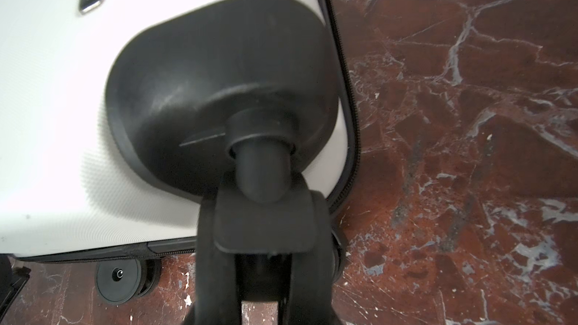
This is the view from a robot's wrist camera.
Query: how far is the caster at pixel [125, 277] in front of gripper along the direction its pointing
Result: 13.4 cm
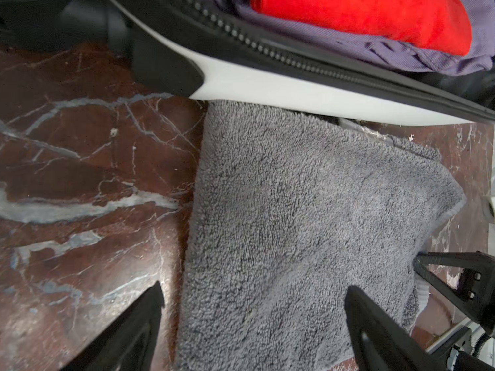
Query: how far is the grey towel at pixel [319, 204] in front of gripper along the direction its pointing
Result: 8.9 cm
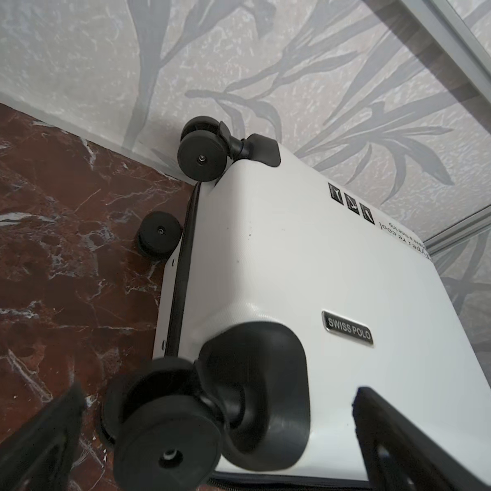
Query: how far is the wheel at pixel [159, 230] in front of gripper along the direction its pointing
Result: 30.3 cm
